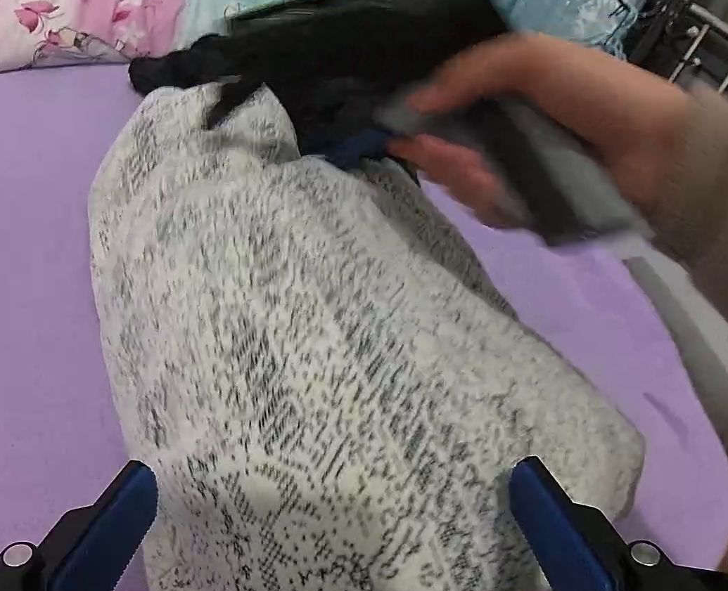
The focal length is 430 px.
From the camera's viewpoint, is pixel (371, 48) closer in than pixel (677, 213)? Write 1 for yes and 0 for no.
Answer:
0
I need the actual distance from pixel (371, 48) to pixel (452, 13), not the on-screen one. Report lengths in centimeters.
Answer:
Roughly 3.1 cm.
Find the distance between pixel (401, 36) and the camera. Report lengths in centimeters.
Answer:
Roughly 12.9 cm.
